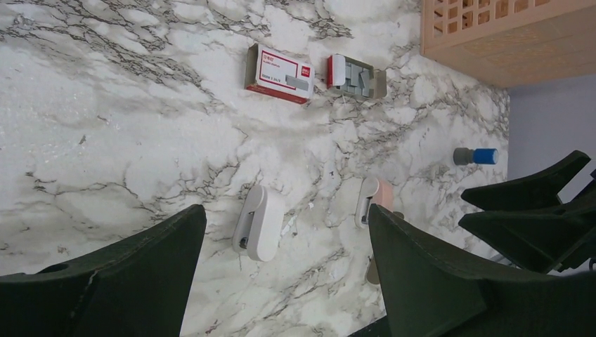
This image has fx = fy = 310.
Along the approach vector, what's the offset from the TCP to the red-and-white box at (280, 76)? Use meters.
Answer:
roughly 0.172 m
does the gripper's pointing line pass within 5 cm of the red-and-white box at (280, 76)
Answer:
yes
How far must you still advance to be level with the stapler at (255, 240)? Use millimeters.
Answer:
roughly 39 mm
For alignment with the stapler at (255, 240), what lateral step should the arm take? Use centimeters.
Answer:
left 3.0 cm
